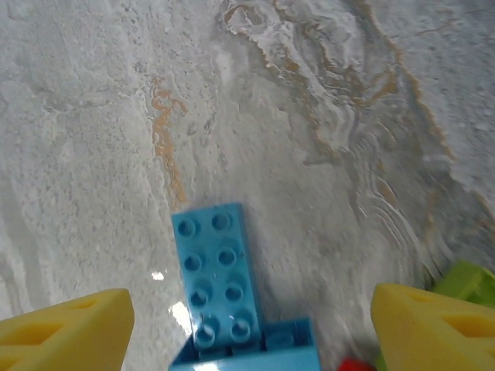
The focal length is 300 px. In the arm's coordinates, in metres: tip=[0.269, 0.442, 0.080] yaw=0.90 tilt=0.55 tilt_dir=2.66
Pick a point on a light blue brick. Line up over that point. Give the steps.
Light blue brick: pixel (216, 278)
Spot straight below the gripper: (265, 266)
Gap right in the picture ≈ -0.021 m
Gap up in the picture ≈ -0.003 m
Picture right, in the arm's axes = (cos(yaw), sin(yaw)) = (cos(0.90), sin(0.90)) = (0.622, 0.783)
Picture up, in the arm's axes = (-sin(yaw), cos(yaw)) = (-0.783, 0.622)
Move = gap right × picture right + gap up × picture up = -0.021 × (0.622, 0.783) + (-0.003) × (-0.783, 0.622) = (-0.011, -0.018) m
Goal = tip + move = (0.269, 0.442) + (-0.011, -0.018) = (0.258, 0.424) m
Distance to move = √((-0.011)² + (-0.018)²) = 0.021 m
Lined up to begin with (within 0.02 m)? 0.021 ≥ 0.02, so no
